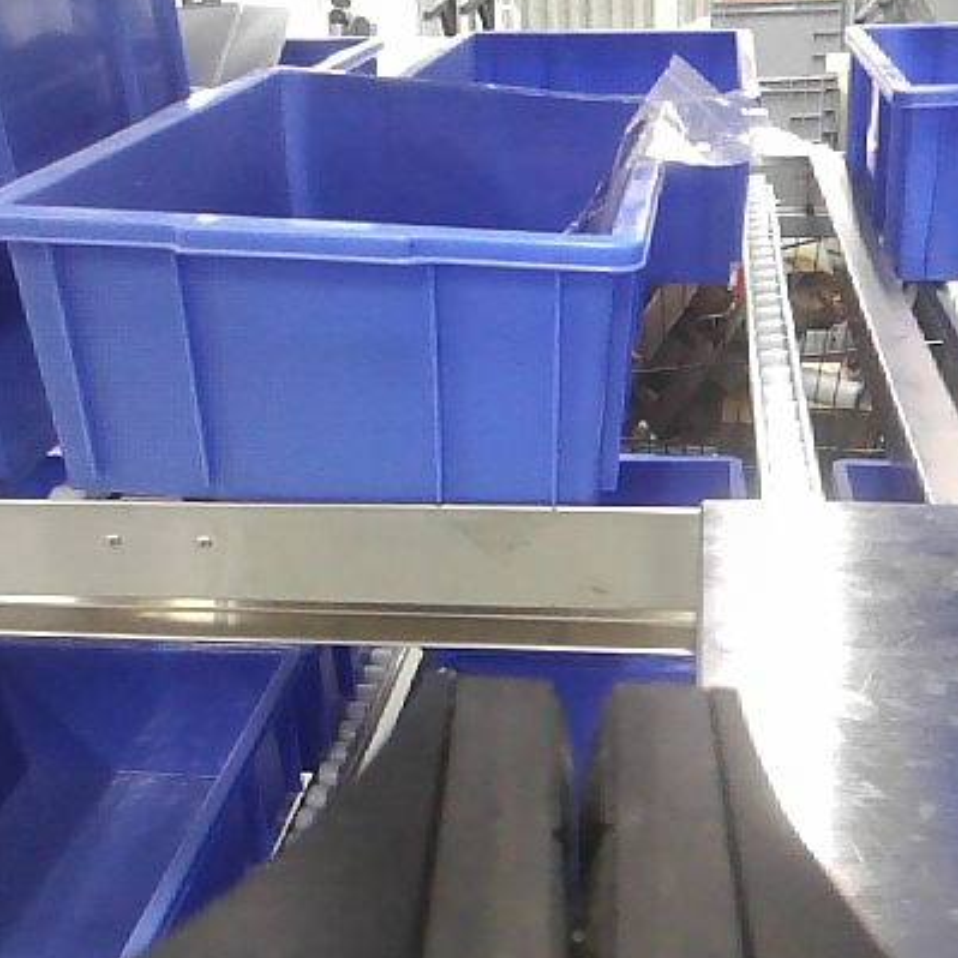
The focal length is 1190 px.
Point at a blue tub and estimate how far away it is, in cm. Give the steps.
Location: (310, 289)
Endpoints: (21, 278), (642, 293)
Size in pixels = sqrt((642 - 21)^2 + (293 - 278)^2) = 621 px
Physical size: about 31.6 cm
Distance = focal length * physical size / size in pixels = 1190 * 31.6 / 621 = 60.6 cm
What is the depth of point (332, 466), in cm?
65.3
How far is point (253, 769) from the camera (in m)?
1.041
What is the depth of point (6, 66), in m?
0.720
